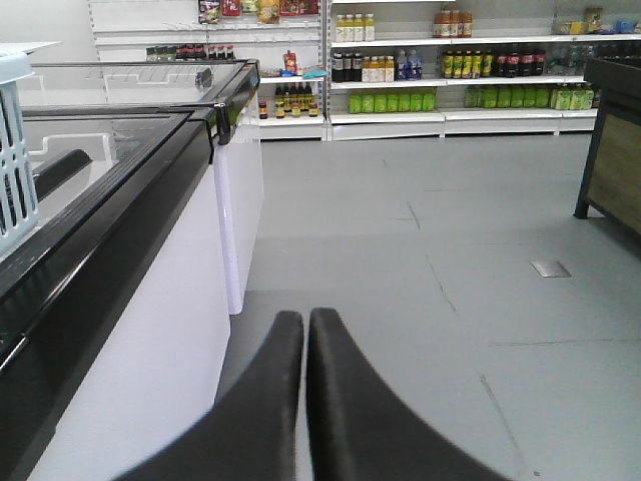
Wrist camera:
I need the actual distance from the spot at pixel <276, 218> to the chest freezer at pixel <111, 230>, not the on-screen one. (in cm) Roughly 205.9 cm.
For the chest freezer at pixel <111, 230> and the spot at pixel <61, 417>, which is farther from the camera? The chest freezer at pixel <111, 230> is further away.
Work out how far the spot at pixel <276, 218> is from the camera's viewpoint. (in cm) 250.3 cm or so.
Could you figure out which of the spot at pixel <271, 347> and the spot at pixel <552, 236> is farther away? The spot at pixel <552, 236> is more distant.
